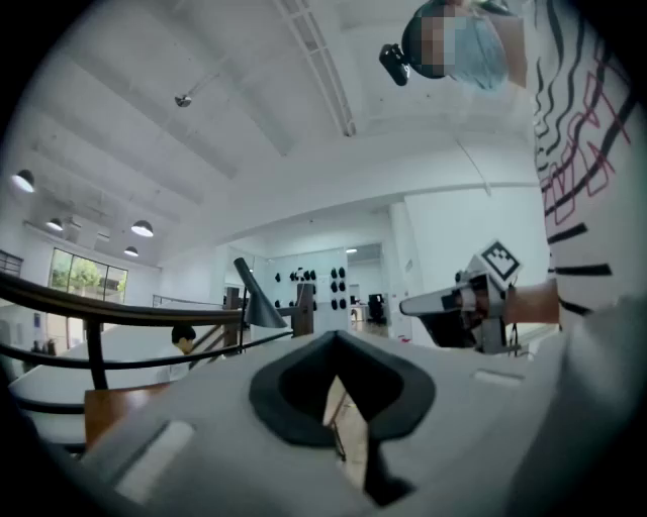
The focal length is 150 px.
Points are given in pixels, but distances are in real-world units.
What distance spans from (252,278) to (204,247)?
384.2 cm

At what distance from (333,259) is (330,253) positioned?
165 millimetres

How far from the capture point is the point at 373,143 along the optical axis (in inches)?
77.66

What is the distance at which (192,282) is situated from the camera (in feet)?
9.893

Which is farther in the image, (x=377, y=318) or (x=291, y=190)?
(x=377, y=318)

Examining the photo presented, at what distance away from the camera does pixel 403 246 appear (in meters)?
2.228

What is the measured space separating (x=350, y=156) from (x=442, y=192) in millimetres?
1386

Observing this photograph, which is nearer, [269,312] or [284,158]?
[269,312]

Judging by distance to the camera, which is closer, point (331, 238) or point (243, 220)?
point (243, 220)

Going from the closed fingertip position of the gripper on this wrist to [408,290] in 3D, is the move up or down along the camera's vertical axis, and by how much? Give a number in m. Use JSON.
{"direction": "down", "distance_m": 0.477}

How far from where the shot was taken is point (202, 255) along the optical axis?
3113 mm

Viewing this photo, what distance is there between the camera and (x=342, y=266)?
3.837 m

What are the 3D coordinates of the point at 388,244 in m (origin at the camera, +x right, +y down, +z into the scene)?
(1.391, -0.280, 3.534)

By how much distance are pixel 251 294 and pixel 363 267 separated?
468.5 cm

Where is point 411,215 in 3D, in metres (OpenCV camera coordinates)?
(0.910, -0.461, 1.569)

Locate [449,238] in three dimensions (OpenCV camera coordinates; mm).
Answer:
(1247, -186, 1368)

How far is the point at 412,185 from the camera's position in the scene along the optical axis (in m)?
1.603

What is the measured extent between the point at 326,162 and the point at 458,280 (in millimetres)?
2489

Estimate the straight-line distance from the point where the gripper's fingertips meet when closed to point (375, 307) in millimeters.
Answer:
5394

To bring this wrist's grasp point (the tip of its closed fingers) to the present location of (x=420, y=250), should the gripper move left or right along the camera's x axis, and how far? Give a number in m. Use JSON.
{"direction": "right", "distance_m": 0.907}

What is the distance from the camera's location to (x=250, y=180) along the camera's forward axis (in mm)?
2739

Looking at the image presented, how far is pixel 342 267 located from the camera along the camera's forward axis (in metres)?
3.827

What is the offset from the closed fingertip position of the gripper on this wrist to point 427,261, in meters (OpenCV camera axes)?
(0.960, -0.007, 1.279)

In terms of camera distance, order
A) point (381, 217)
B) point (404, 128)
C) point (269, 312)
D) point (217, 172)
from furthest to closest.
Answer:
point (381, 217), point (217, 172), point (404, 128), point (269, 312)

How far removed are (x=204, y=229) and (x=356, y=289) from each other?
4.600 meters

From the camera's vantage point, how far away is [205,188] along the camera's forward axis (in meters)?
3.028

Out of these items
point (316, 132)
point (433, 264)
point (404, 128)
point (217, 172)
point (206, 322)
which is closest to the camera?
point (206, 322)
